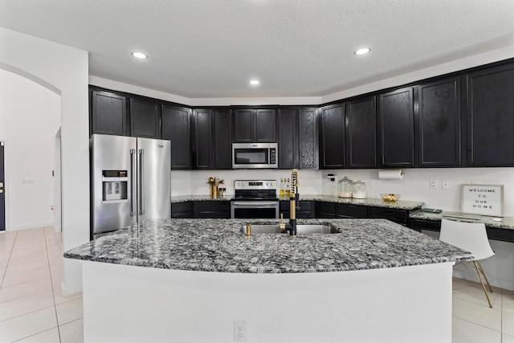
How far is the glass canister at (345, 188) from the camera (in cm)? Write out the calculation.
Endpoints: (345, 176), (345, 198)
True size ≈ 36.6 cm
Size in pixels = 198 - 176 = 22 px
Focal length ≈ 260 px
Distance from the camera = focal length × true size / size in pixels = 260 × 36.6 / 22 = 432.5 cm
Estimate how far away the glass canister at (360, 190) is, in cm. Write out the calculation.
Endpoints: (359, 180), (359, 199)
True size ≈ 30.0 cm
Size in pixels = 199 - 180 = 19 px
Distance from the camera = focal length × true size / size in pixels = 260 × 30.0 / 19 = 410.5 cm
